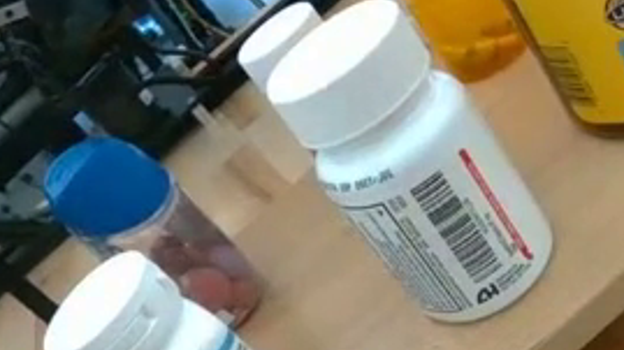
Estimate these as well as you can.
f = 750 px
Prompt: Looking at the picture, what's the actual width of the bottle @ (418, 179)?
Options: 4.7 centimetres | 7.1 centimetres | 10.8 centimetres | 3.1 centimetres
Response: 4.7 centimetres

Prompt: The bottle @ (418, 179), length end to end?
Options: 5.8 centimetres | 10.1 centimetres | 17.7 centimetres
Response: 10.1 centimetres

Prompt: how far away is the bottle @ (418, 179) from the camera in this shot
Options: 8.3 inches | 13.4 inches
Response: 8.3 inches

